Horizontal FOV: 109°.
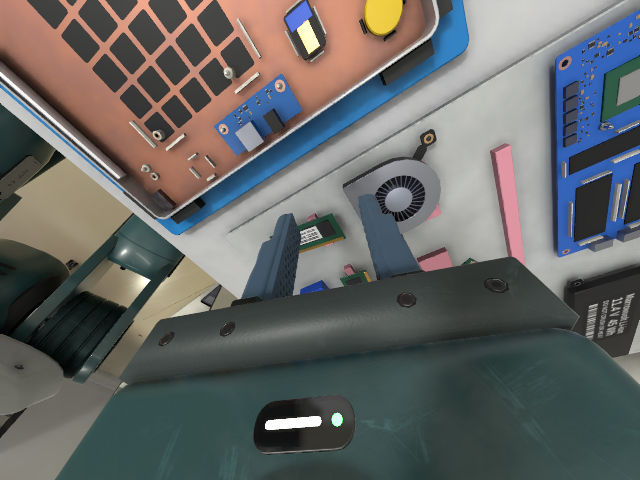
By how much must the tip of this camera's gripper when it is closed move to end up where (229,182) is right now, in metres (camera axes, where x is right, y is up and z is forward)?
(-0.081, 0.033, 0.039)

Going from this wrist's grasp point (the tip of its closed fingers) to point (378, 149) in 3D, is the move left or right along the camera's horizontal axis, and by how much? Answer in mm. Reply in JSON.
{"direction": "right", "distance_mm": 40}

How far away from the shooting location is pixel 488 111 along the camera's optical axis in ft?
0.534

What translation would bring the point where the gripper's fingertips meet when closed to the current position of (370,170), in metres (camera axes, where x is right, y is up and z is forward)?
(0.034, 0.039, 0.026)

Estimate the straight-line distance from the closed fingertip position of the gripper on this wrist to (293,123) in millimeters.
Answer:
74

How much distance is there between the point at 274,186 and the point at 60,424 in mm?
2878

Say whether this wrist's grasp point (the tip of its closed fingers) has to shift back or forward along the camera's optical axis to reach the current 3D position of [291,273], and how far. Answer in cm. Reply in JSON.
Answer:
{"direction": "back", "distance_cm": 3.0}

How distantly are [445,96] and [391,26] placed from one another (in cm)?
6.3

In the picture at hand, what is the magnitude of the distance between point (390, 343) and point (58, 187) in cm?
160.4

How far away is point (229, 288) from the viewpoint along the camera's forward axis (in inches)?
11.01

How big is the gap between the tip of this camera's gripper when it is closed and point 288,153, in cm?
6.5

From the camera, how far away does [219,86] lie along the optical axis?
15.1cm

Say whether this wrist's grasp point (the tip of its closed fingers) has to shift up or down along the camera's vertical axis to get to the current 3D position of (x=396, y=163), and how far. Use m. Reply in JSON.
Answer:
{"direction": "up", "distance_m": 0.042}

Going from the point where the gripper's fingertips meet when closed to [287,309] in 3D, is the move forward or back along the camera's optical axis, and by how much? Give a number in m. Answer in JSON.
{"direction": "back", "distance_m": 0.086}

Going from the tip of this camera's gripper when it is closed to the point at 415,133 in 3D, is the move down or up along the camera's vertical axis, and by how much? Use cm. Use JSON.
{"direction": "up", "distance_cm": 6.5}

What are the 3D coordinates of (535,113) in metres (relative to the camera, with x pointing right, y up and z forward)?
(0.155, 0.091, 0.163)

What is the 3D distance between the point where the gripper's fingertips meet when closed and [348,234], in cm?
7.7

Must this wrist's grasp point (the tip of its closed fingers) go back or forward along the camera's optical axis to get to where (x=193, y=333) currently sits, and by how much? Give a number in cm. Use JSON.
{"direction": "back", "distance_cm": 8.4}

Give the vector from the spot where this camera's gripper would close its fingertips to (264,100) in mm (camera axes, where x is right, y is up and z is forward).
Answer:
(-43, 78, 1)

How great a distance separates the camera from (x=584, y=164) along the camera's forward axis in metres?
0.175
